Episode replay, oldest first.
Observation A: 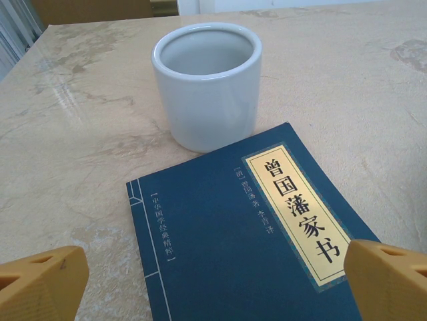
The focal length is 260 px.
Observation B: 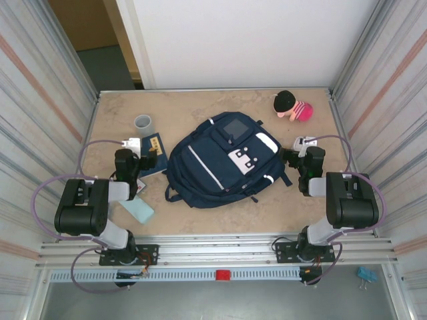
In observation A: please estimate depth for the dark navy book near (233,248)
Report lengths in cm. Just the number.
15.2
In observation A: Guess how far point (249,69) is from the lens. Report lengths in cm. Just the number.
16.0
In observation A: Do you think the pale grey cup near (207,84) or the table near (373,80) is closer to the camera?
pale grey cup
